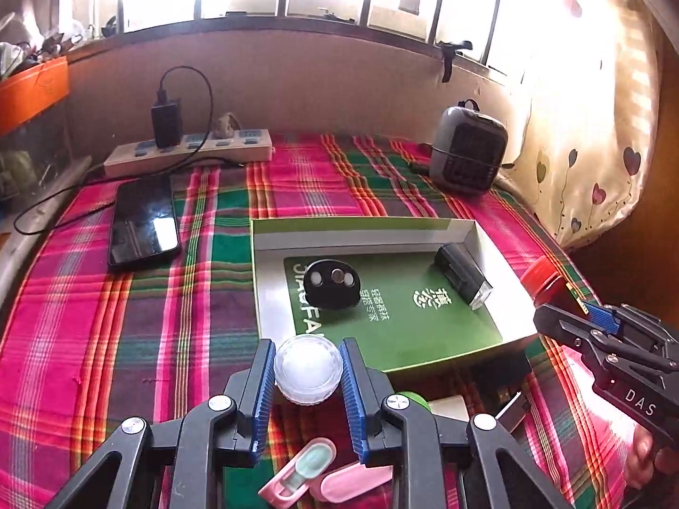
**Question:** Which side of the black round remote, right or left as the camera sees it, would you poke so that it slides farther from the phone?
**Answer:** Left.

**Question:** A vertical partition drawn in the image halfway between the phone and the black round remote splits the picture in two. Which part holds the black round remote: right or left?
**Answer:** Right.

